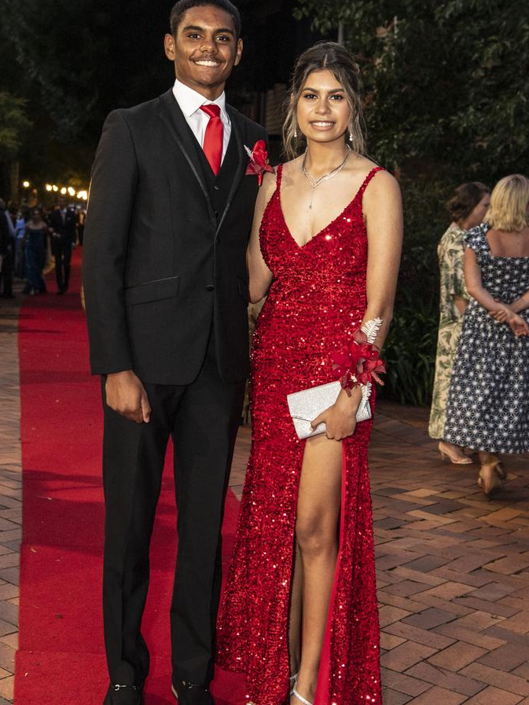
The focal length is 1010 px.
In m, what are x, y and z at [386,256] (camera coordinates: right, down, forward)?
(0.37, -0.29, 3.08)

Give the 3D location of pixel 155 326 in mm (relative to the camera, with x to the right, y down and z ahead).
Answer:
(-342, -80, 3145)

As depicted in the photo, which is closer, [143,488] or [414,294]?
[143,488]

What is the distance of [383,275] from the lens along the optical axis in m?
3.08

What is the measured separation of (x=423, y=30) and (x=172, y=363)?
8709 millimetres

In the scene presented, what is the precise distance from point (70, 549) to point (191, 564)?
1.93 metres

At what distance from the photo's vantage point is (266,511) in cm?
332

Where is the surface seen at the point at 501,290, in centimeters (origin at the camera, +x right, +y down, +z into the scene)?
(149, -39, 634)

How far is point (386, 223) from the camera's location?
3.09m

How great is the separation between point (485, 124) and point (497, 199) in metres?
4.25

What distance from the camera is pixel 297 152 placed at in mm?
3807

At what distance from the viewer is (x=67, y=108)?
21.8 metres

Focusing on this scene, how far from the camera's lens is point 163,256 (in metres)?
3.12

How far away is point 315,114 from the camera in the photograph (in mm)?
3190

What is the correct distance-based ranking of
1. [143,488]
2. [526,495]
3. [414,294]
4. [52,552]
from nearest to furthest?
[143,488]
[52,552]
[526,495]
[414,294]

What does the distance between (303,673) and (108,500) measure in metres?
0.85

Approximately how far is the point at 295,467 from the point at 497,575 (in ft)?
7.25

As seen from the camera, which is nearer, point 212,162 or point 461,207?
point 212,162

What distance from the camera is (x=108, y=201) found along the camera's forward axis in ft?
9.94

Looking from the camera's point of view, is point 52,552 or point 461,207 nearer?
point 52,552

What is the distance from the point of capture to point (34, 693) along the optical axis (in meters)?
3.44

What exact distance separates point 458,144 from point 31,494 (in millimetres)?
6972

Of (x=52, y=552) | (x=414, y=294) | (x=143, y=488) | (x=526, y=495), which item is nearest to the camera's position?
(x=143, y=488)
